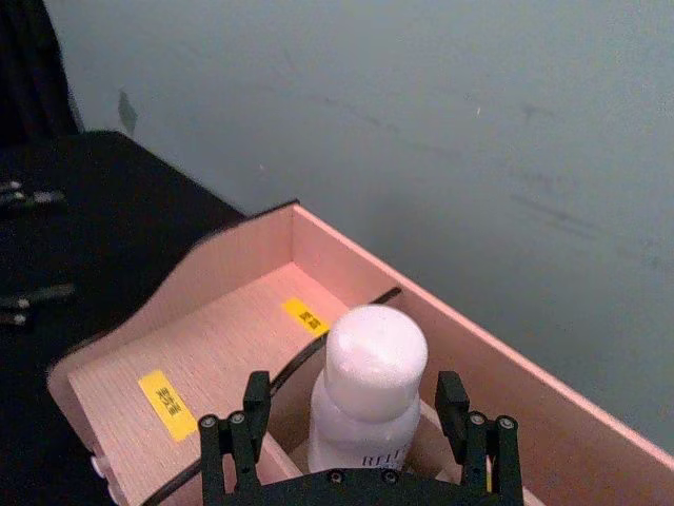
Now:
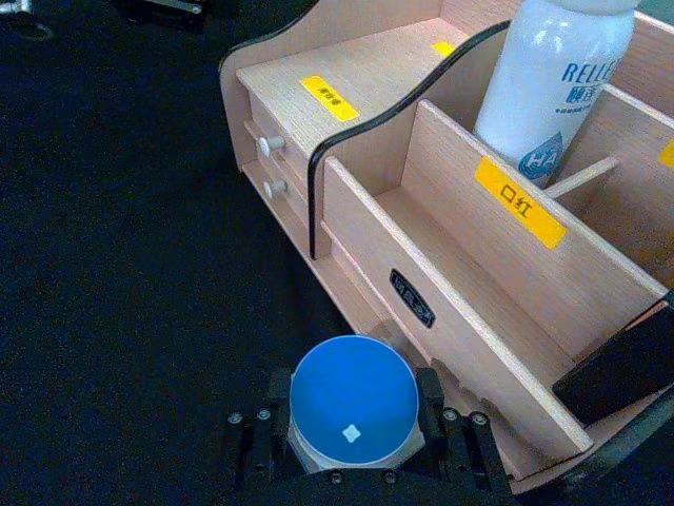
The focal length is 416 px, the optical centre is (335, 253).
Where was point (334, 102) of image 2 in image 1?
[172, 410]
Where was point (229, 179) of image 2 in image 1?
[73, 470]
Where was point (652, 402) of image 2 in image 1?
out of view
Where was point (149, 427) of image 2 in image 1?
out of view
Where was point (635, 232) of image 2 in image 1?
out of view
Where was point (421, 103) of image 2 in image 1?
hidden
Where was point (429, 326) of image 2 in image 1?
out of view
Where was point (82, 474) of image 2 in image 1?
out of view
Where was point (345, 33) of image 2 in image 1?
[193, 304]
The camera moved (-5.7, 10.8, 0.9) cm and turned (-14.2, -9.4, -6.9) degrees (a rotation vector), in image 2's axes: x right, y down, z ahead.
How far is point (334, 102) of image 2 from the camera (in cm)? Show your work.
Match in image 1: (172, 410)
Lens distortion: small
Corrected for the turn = (172, 410) rotated by (14.2, 9.4, 6.9) degrees = (243, 281)
Parallax in y = 281 - 102 = 179 px
Pixels from centre = 281 - 253 = 28 px
Depth = (focal length * move down - pixels from centre * move ahead) / parallax = (416 * 10.8 - 28 * 0.9) / 179 = (4492.8 - 25.2) / 179 = 4467.6 / 179 = 25.0 cm
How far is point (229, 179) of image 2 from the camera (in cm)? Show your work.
Match in image 1: (73, 470)
Lens distortion: small
Corrected for the turn = (73, 470) rotated by (14.2, 9.4, 6.9) degrees = (162, 317)
Parallax in y = 317 - 179 = 138 px
Pixels from centre = 317 - 253 = 64 px
Depth = (focal length * move down - pixels from centre * move ahead) / parallax = (416 * 10.8 - 64 * 0.9) / 138 = (4492.8 - 57.6) / 138 = 4435.2 / 138 = 32.1 cm
